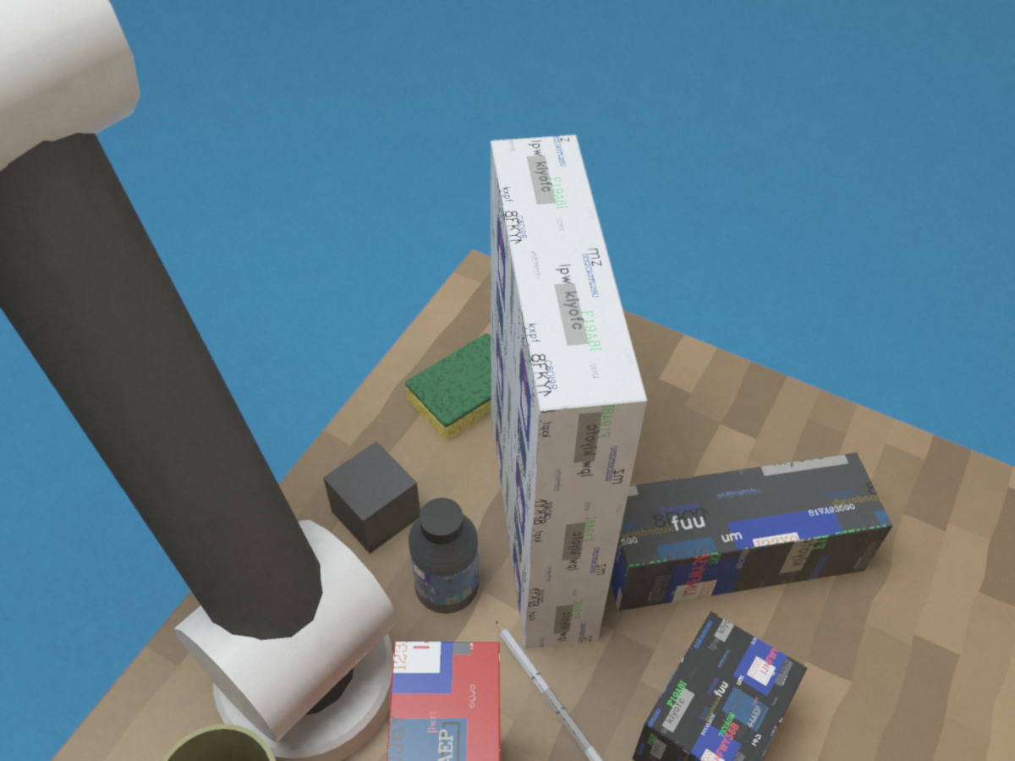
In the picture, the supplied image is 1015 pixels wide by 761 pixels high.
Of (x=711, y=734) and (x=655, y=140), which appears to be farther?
(x=655, y=140)

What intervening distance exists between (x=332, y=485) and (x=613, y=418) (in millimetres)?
314

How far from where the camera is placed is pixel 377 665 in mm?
681

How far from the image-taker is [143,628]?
150.9 cm

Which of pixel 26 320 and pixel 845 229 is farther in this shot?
pixel 845 229

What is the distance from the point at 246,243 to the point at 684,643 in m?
1.54

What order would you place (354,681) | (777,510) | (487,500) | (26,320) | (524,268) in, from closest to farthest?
1. (26,320)
2. (524,268)
3. (354,681)
4. (777,510)
5. (487,500)

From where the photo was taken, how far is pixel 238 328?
1890mm

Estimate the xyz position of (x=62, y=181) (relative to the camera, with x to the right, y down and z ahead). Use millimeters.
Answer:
(-181, -81, 401)

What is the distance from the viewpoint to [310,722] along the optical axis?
0.66 meters

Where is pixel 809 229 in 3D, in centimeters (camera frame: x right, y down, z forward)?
(63.8, -31.9, 208.2)

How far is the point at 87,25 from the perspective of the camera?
37.8 cm

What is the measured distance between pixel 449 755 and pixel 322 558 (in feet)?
0.50

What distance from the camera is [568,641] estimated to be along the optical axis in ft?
2.38

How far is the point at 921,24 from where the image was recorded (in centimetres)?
257.3

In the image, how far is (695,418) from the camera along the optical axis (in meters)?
0.86

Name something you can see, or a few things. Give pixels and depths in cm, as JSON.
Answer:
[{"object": "box", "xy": [558, 388], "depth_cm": 50.2}, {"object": "bottle", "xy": [444, 556], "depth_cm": 68.4}]

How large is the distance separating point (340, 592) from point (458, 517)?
0.11 m
